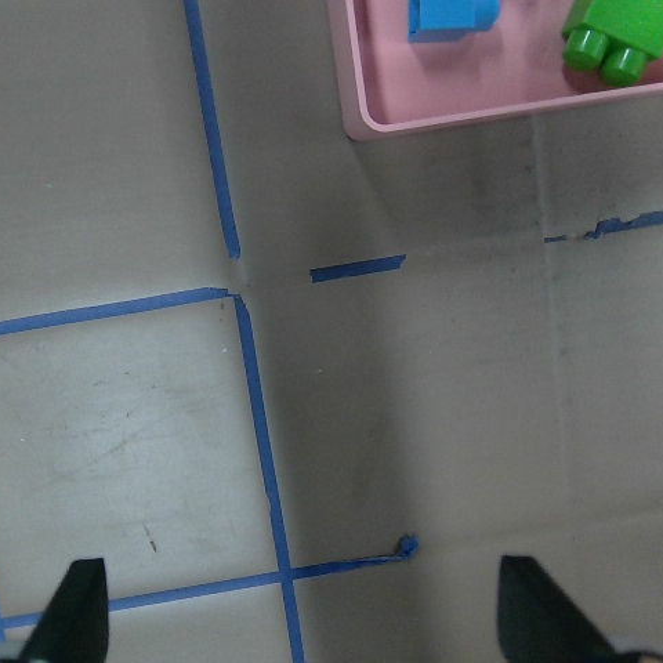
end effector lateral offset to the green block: 23 centimetres to the right
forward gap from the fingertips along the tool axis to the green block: 31 centimetres
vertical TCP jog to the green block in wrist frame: 23 centimetres up
